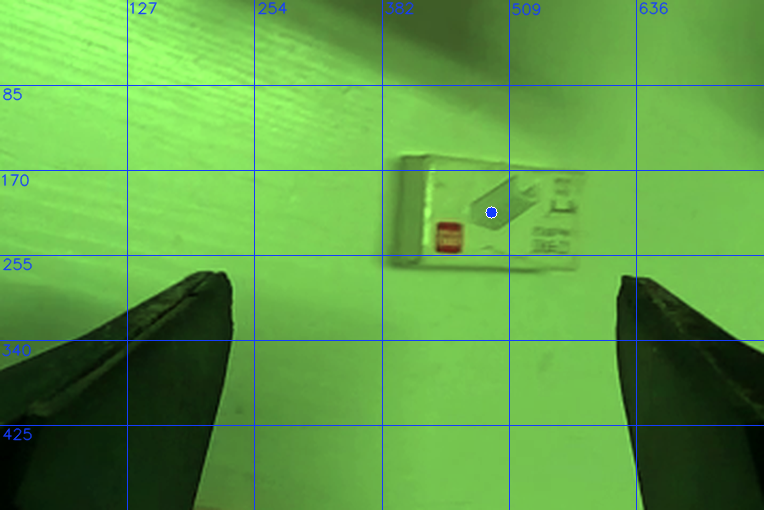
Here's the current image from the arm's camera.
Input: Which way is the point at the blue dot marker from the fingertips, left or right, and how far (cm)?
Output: 1.7 cm to the right
